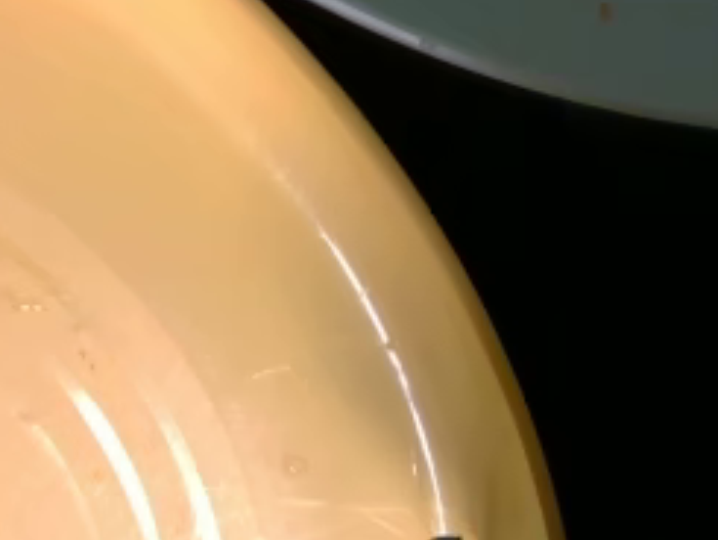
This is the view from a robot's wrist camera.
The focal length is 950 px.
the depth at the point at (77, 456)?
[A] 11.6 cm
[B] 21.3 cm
[A] 11.6 cm

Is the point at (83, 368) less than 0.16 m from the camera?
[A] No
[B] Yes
[B] Yes

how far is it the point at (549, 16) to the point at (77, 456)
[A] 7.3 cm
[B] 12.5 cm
[A] 7.3 cm

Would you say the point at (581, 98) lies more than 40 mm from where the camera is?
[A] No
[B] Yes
[B] Yes

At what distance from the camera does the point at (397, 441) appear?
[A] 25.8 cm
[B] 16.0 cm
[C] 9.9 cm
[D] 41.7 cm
[C] 9.9 cm

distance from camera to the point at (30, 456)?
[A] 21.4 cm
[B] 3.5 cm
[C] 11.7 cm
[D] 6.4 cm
[C] 11.7 cm

